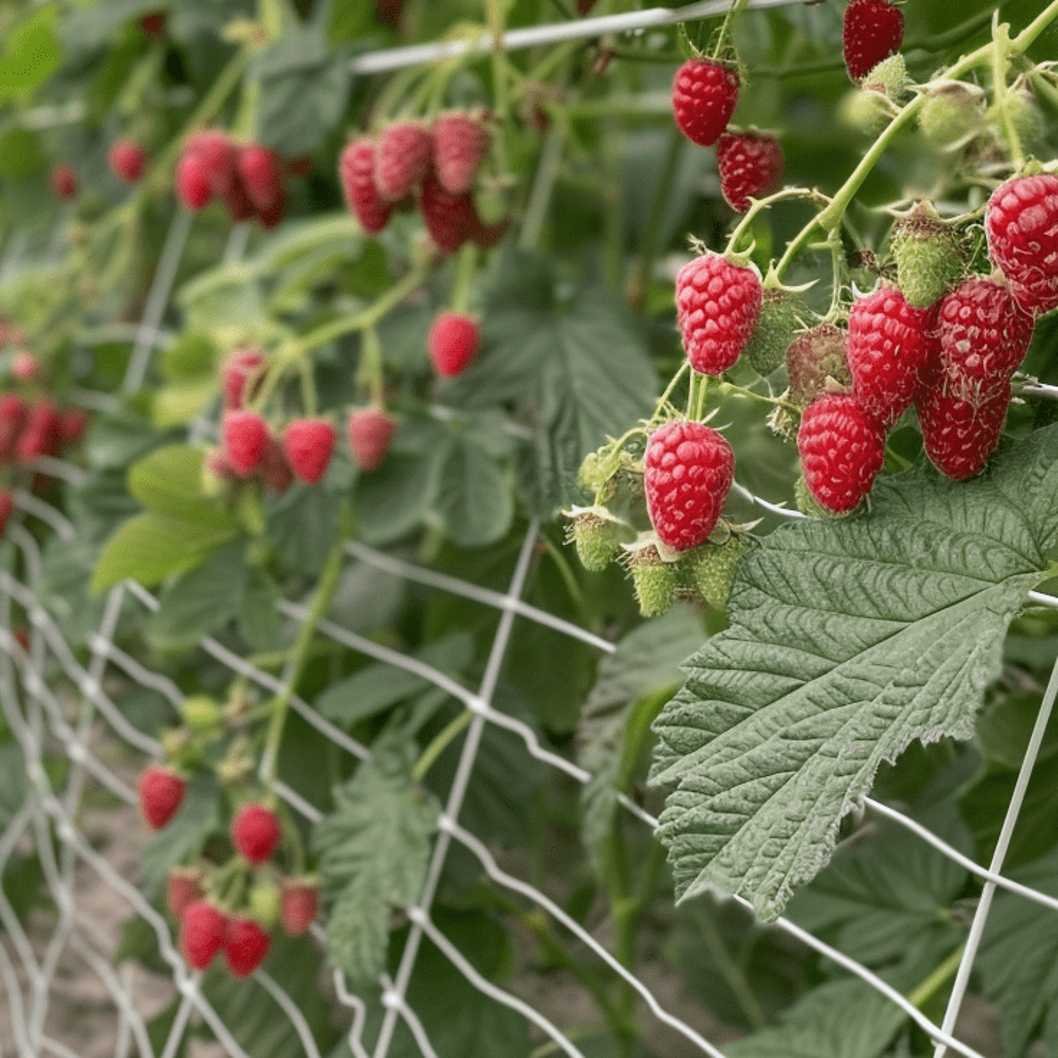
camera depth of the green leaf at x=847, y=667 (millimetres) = 348
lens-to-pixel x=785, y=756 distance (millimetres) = 344
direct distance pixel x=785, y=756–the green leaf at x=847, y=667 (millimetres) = 18
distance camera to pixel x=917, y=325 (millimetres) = 334
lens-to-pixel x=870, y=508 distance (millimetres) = 365
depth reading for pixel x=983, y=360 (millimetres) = 328
